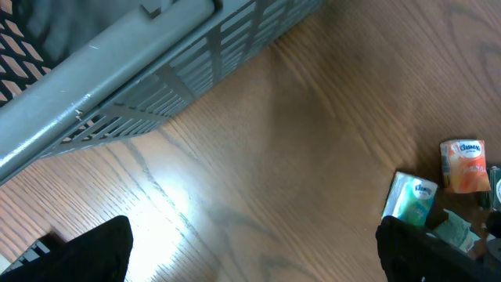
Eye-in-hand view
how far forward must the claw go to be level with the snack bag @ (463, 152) about 24.2 cm
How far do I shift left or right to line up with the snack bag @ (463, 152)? 29.8 cm to the right
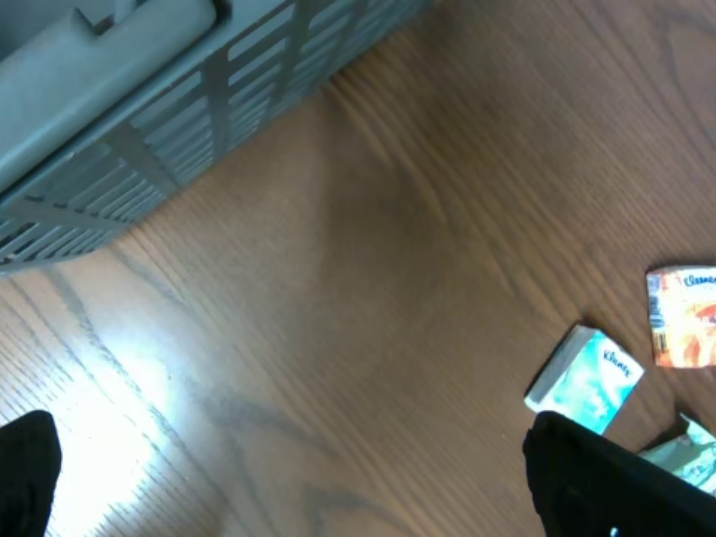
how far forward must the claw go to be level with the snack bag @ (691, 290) about 24.1 cm
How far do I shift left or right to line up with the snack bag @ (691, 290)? 29.7 cm to the right
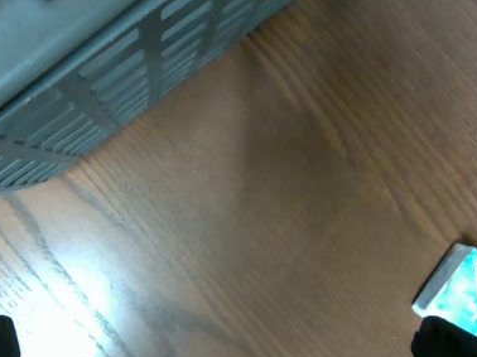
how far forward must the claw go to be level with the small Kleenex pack about 20.8 cm
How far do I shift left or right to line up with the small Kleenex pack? 21.9 cm to the right
